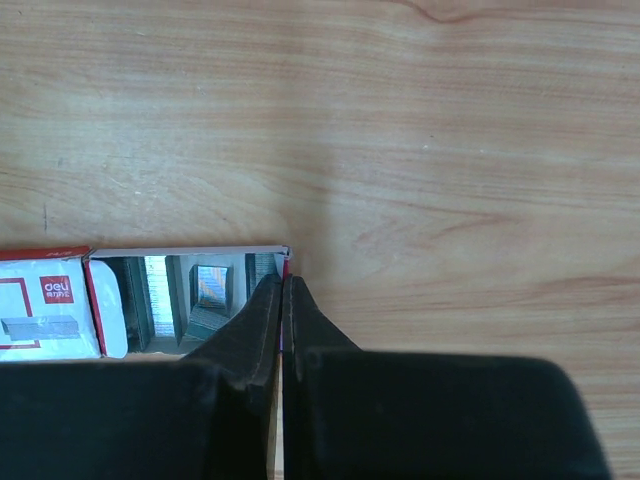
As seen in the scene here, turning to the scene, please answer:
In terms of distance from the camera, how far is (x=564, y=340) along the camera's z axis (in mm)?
174

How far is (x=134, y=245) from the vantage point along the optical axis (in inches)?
5.68

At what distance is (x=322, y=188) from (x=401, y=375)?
0.114 m

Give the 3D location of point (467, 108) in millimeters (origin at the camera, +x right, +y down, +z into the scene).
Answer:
(47, -42, 140)

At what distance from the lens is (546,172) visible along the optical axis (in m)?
0.150

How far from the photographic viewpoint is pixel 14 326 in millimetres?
137

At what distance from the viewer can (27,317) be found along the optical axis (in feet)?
0.448

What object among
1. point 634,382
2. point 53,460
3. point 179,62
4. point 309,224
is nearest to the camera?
point 53,460

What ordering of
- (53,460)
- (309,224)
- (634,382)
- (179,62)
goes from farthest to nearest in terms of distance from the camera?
(634,382) → (309,224) → (179,62) → (53,460)

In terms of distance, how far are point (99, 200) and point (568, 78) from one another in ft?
0.513

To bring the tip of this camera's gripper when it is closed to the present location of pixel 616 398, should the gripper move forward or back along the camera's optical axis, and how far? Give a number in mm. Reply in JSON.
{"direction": "forward", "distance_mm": 37}

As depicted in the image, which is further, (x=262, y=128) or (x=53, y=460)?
(x=262, y=128)

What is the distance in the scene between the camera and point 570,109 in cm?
14.4

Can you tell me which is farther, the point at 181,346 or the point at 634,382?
the point at 634,382

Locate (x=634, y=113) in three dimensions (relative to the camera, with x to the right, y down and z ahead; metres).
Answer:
(0.101, -0.041, 0.146)

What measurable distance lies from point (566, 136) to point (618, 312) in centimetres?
7.3

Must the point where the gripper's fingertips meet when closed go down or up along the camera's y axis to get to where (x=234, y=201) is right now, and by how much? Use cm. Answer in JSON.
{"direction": "up", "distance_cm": 3.0}

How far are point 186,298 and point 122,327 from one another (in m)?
0.024

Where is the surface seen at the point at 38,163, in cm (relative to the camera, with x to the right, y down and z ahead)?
(-9.2, -2.5, 13.2)

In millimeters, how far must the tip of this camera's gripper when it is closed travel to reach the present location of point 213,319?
21

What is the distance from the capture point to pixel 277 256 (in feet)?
0.479

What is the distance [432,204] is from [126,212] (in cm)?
10.4

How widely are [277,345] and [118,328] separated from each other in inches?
3.18

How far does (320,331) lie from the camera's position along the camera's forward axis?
0.094m

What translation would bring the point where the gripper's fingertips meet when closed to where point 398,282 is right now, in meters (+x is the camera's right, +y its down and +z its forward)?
(0.048, -0.002, 0.010)

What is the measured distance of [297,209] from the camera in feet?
0.478
